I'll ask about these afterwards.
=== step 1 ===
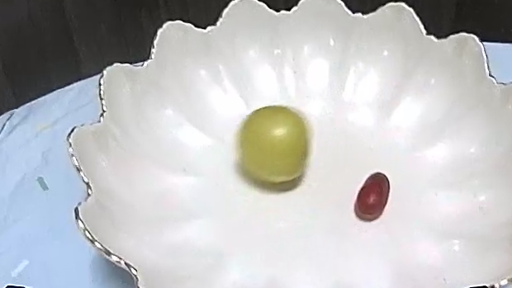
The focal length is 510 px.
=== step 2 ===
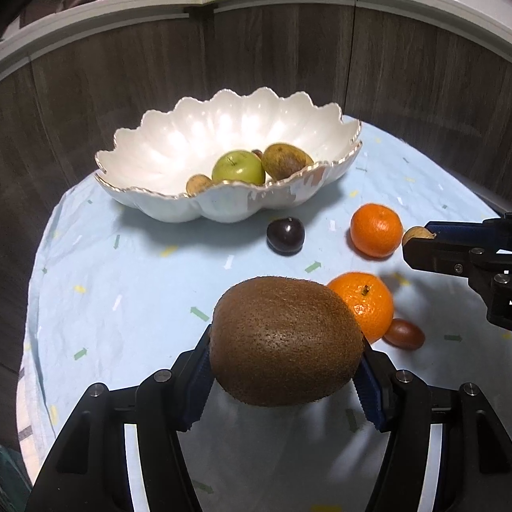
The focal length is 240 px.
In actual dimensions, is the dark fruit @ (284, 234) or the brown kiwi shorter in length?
the dark fruit
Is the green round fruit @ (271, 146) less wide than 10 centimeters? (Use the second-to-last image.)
yes
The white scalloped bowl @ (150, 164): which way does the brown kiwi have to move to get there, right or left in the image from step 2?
left
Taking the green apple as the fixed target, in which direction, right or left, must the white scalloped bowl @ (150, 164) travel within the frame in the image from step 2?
right
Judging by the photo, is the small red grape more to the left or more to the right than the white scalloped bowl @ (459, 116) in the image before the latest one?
left
